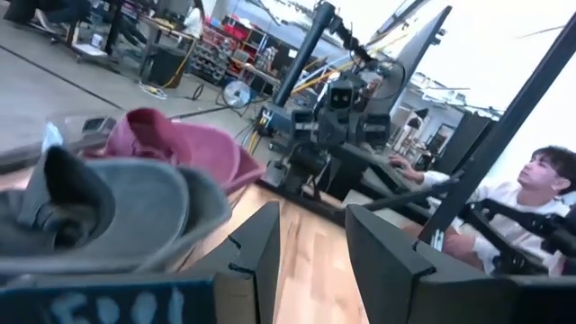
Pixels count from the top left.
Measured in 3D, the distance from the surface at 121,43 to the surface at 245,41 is 1546 millimeters.
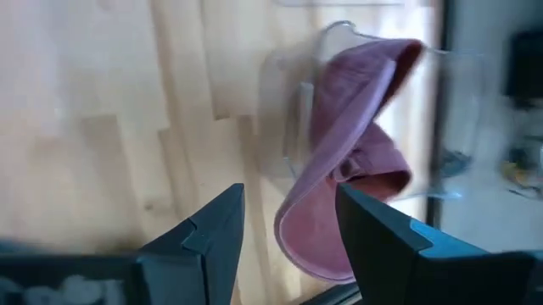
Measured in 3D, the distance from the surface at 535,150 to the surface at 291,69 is 3184 millimeters.
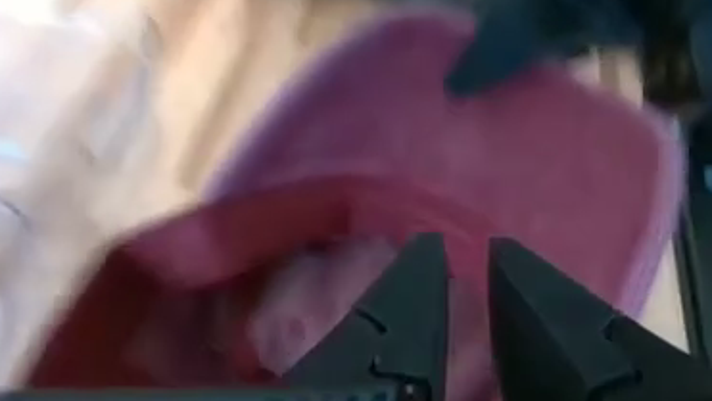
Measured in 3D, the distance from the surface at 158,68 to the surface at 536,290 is 523 millimeters.
